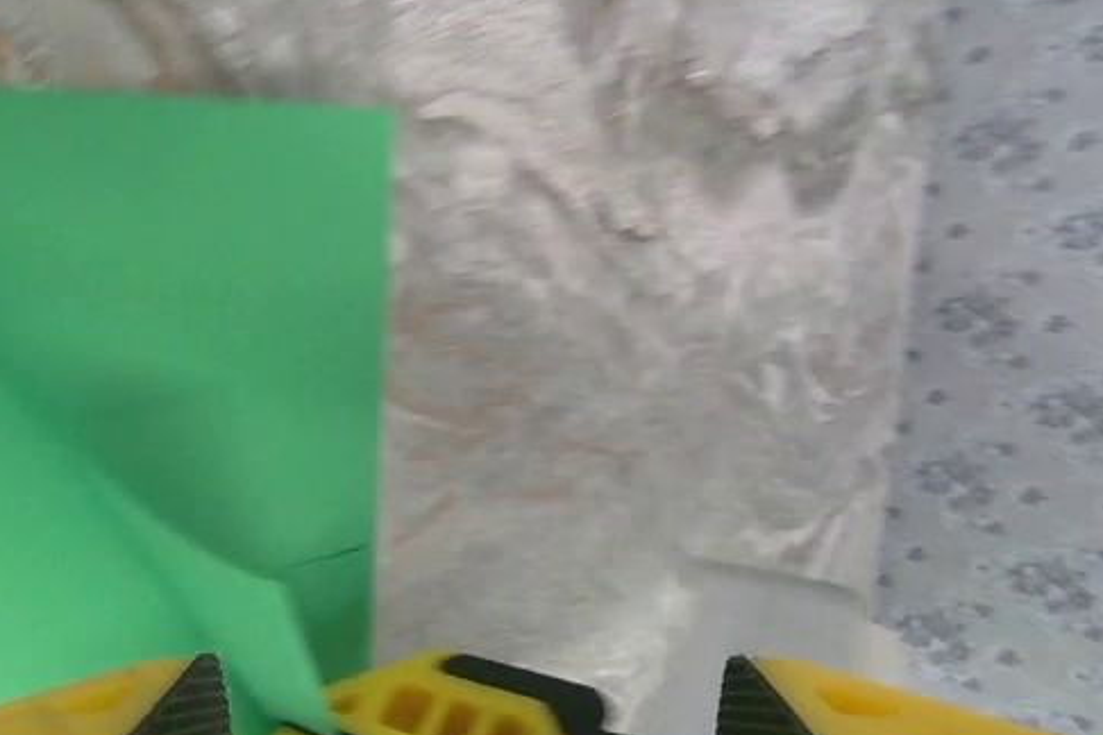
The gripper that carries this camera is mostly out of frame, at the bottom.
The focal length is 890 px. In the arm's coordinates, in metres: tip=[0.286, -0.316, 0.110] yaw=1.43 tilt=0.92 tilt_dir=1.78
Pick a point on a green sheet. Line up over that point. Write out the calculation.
Green sheet: pixel (144, 277)
Going straight down, the gripper lands at: (37, 516)
Gap right in the picture ≈ 0.022 m
Gap up in the picture ≈ 0.040 m
Picture right, in the arm's axes = (cos(yaw), sin(yaw)) = (cos(1.43), sin(1.43)) = (0.140, 0.990)
Picture up, in the arm's axes = (-sin(yaw), cos(yaw)) = (-0.990, 0.140)
Move = gap right × picture right + gap up × picture up = 0.022 × (0.140, 0.990) + 0.040 × (-0.990, 0.140) = (-0.037, 0.027) m
Goal = tip + move = (0.286, -0.316) + (-0.037, 0.027) = (0.249, -0.289) m
Length of the move = √((-0.037)² + 0.027²) = 0.046 m
Already lined up (within 0.02 m)? 0.046 ≥ 0.02, so no
